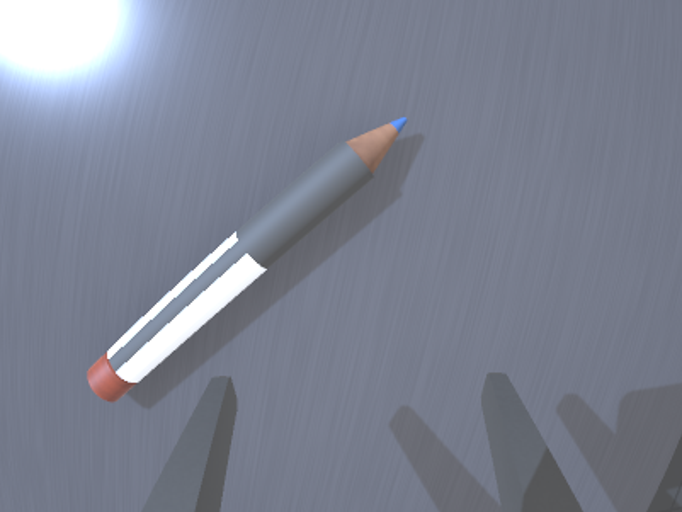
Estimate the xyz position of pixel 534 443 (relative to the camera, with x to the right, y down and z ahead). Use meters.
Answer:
(0.033, 0.032, 0.074)

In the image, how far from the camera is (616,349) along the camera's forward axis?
144 mm

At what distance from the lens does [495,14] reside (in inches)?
5.09

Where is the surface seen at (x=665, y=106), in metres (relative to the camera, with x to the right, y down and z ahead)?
(0.111, -0.050, 0.133)

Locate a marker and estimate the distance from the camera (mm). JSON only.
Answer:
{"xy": [242, 259], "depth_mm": 126}

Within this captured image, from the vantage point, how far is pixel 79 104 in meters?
0.13

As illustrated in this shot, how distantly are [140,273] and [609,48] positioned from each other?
16.7 cm

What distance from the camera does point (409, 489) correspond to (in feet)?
0.49

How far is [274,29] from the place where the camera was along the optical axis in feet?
0.43

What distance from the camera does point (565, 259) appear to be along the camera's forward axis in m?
0.14

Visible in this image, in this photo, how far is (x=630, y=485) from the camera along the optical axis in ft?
0.50

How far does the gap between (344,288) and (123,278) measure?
0.226 feet

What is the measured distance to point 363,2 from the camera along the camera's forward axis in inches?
5.08
